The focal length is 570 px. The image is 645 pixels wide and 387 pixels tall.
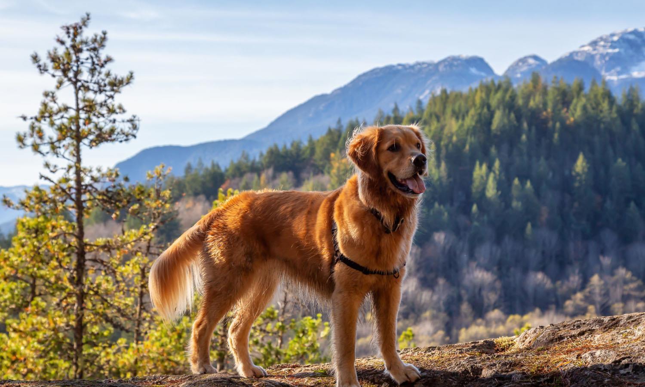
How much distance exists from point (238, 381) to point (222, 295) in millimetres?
1122

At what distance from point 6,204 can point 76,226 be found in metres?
1.23

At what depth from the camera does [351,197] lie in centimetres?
443

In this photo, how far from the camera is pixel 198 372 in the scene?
500cm

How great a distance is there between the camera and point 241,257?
4961mm

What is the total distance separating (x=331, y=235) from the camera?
449 cm

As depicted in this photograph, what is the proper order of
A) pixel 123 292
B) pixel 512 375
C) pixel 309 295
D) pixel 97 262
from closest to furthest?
1. pixel 512 375
2. pixel 309 295
3. pixel 97 262
4. pixel 123 292

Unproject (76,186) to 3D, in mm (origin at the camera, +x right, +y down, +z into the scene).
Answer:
(-4325, -117, 10078)

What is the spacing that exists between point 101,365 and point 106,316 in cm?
143

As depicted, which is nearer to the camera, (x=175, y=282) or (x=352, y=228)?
(x=352, y=228)

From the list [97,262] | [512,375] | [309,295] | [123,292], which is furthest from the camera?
[123,292]

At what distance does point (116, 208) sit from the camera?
10.0m

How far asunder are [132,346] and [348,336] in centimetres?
739

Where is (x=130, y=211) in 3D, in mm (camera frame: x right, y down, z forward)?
(-3457, 321, 10312)

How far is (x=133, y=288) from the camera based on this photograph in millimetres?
11172

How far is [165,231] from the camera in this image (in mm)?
60312

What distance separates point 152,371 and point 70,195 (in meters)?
3.48

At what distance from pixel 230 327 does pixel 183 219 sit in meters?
72.2

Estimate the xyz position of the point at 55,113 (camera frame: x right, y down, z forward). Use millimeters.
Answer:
(-4754, -1421, 10203)

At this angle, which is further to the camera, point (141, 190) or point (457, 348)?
point (141, 190)

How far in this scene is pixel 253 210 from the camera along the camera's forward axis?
197 inches

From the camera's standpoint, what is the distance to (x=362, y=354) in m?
64.6
